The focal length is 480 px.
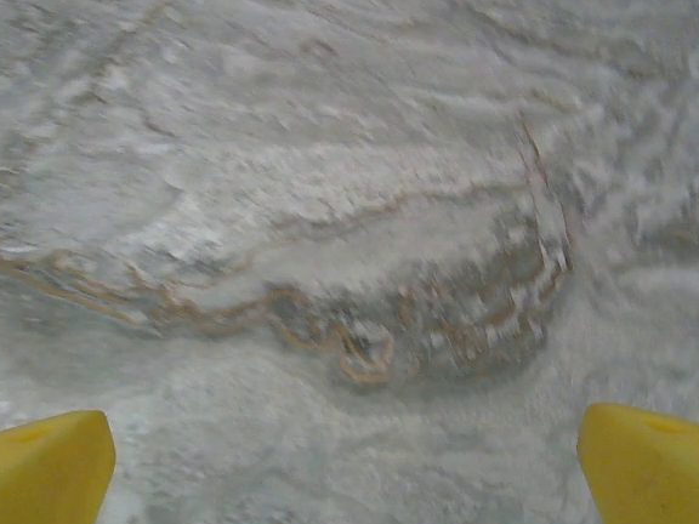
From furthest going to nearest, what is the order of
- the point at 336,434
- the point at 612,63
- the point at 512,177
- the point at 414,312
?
the point at 612,63, the point at 512,177, the point at 414,312, the point at 336,434

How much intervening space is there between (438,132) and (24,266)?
0.163 m

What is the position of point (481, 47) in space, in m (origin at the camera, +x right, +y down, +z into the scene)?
(0.064, -0.105, 0.229)

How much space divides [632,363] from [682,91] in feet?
0.511

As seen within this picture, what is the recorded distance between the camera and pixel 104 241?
6.27 inches

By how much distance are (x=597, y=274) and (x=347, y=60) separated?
0.140 meters

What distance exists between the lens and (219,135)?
0.185 m

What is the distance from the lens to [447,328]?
165 mm

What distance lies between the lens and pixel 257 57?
0.205 metres

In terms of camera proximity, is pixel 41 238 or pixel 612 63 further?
pixel 612 63

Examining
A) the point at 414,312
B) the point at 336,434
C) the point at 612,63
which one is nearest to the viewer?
the point at 336,434

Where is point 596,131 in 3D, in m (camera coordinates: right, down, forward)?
(0.113, -0.060, 0.217)

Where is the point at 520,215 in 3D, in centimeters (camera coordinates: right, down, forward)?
(6.8, -1.9, 19.0)

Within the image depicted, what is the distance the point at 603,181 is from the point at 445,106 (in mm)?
76

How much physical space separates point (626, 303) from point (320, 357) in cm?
11.8

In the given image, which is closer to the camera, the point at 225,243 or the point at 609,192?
the point at 225,243

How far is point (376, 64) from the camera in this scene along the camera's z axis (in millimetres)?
214

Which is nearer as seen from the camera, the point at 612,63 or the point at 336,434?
the point at 336,434

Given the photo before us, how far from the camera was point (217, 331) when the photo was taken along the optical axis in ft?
0.501

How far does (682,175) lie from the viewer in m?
0.213

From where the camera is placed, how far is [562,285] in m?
0.179

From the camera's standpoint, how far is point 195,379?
146 mm

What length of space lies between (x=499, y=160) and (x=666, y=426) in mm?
140
